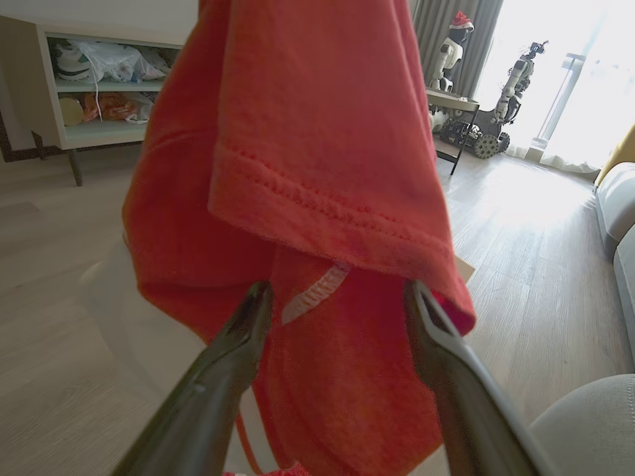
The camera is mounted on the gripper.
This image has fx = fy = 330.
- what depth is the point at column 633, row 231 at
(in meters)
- Approximately 1.29 meters
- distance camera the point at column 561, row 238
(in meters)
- Approximately 1.58 meters
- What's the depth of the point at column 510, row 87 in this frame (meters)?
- Approximately 2.72 meters
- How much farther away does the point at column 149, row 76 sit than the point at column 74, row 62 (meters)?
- Approximately 0.20 meters
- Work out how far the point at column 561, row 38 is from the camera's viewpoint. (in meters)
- Approximately 2.86 meters
